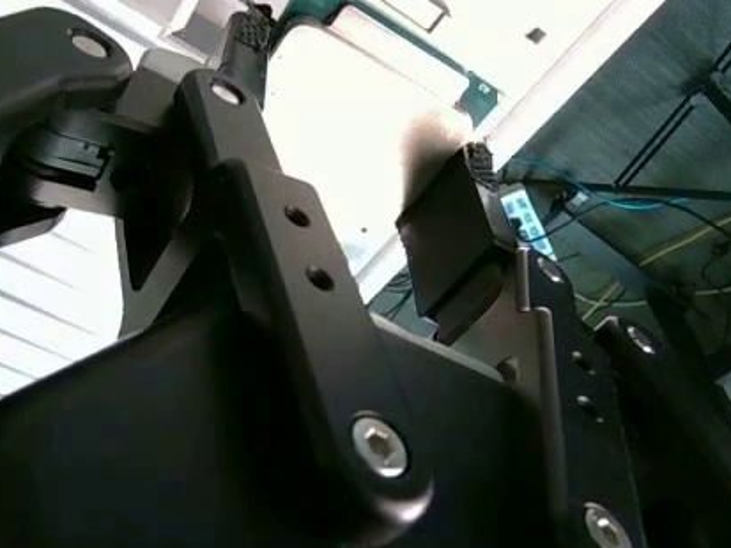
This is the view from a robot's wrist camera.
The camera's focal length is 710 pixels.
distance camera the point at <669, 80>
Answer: roughly 1.337 m
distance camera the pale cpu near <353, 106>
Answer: roughly 0.146 m
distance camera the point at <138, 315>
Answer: roughly 0.108 m
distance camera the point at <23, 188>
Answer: roughly 0.101 m
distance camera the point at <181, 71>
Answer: roughly 0.125 m
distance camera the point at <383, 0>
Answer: roughly 0.356 m
